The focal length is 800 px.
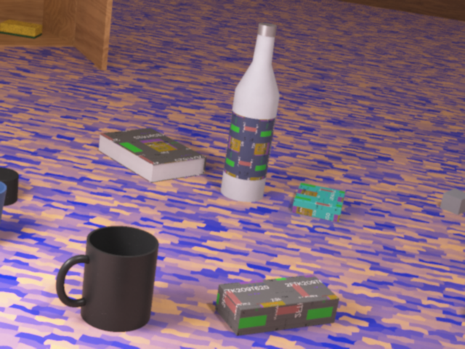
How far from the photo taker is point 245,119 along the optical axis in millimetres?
1337

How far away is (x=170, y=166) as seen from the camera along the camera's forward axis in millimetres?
1425

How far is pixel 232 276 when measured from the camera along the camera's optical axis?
1.115 m

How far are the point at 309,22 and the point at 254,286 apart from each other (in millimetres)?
2545

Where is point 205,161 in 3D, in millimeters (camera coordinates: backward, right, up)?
(-1474, -50, 25)

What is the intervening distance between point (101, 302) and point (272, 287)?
0.223 m

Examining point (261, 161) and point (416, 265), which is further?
point (261, 161)

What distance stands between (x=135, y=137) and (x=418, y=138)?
0.750 meters

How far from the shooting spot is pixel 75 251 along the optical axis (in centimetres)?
112.1

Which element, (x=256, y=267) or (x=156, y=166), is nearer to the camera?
(x=256, y=267)

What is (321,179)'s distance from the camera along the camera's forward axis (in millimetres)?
1551

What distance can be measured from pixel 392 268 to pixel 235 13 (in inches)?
91.69

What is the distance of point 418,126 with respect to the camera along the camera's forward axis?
2.030m

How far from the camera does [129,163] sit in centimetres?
145.1

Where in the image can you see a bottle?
(252, 124)

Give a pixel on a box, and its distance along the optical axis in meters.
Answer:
(276, 304), 0.981 meters

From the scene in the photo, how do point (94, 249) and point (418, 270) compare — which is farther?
point (418, 270)

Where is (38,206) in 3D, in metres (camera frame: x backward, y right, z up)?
(-1.246, -0.303, -0.049)

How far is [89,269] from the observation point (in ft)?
3.046
